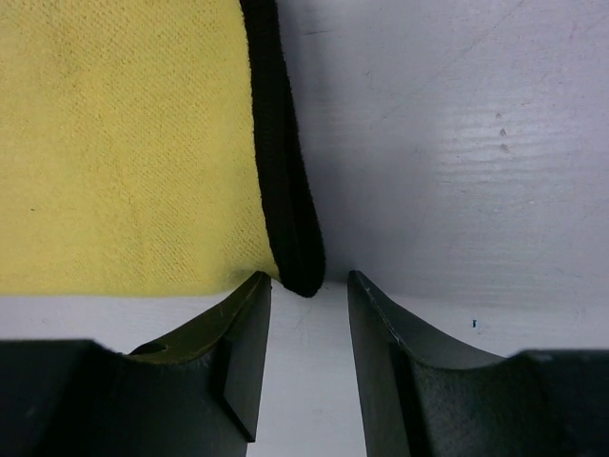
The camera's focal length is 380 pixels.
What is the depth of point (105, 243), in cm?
16.6
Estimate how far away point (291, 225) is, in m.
0.13
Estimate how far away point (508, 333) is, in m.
0.15
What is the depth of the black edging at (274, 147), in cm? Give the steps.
Physical span ≈ 1.5 cm
Opposite edges: (255, 152), (299, 143)
Apparent span = sqrt((299 - 255)^2 + (152 - 143)^2) = 45 px
Depth = focal length * physical span / apparent span = 380 * 1.5 / 45 = 12.7 cm
